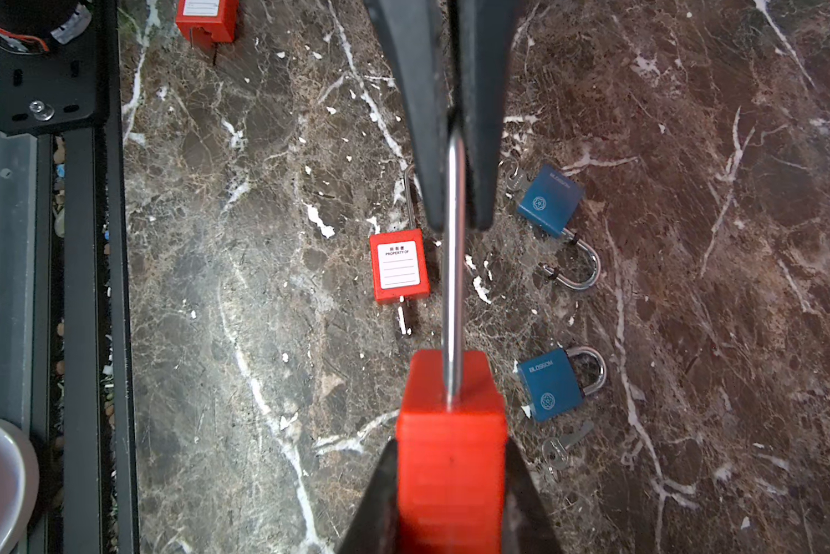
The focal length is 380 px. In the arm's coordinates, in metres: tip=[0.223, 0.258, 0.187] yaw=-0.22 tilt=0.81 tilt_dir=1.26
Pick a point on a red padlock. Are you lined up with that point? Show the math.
Red padlock: pixel (400, 264)
Where the gripper would land if it went straight down: (440, 457)
Gap right in the image ~ -0.014 m
Gap up in the image ~ 0.091 m
Image right, in the arm's axes = (cos(yaw), sin(yaw)) = (cos(-0.22), sin(-0.22)) = (0.976, -0.218)
Image up, in the arm's axes = (-sin(yaw), cos(yaw)) = (0.218, 0.976)
Move = gap right * image right + gap up * image up = -0.014 * (0.976, -0.218) + 0.091 * (0.218, 0.976) = (0.006, 0.092) m
Goal = tip + move = (0.223, 0.258) + (0.006, 0.092) = (0.229, 0.350) m
Distance to move = sqrt(0.006**2 + 0.092**2) = 0.092 m
Lined up (within 0.02 m)? 0.092 >= 0.02, so no
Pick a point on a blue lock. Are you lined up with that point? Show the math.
Blue lock: pixel (547, 377)
Where the gripper would land if it went straight down: (440, 457)
Gap right in the image ~ 0.090 m
Gap up in the image ~ 0.020 m
Image right, in the arm's axes = (cos(yaw), sin(yaw)) = (cos(-0.22), sin(-0.22)) = (0.976, -0.218)
Image up, in the arm's axes = (-sin(yaw), cos(yaw)) = (0.218, 0.976)
Move = gap right * image right + gap up * image up = 0.090 * (0.976, -0.218) + 0.020 * (0.218, 0.976) = (0.092, 0.000) m
Goal = tip + move = (0.223, 0.258) + (0.092, 0.000) = (0.315, 0.258) m
Distance to move = sqrt(0.092**2 + 0.000**2) = 0.092 m
Lined up (within 0.02 m)? 0.092 >= 0.02, so no
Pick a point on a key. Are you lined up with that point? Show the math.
Key: pixel (555, 447)
Where the gripper would land if it went straight down: (440, 457)
Gap right in the image ~ 0.096 m
Gap up in the image ~ -0.023 m (measured parallel to the ground, though from here the point appears above the landing spot)
Image right, in the arm's axes = (cos(yaw), sin(yaw)) = (cos(-0.22), sin(-0.22)) = (0.976, -0.218)
Image up, in the arm's axes = (-sin(yaw), cos(yaw)) = (0.218, 0.976)
Move = gap right * image right + gap up * image up = 0.096 * (0.976, -0.218) + (-0.023) * (0.218, 0.976) = (0.089, -0.043) m
Goal = tip + move = (0.223, 0.258) + (0.089, -0.043) = (0.312, 0.215) m
Distance to move = sqrt(0.089**2 + (-0.043)**2) = 0.099 m
Lined up (within 0.02 m)? 0.099 >= 0.02, so no
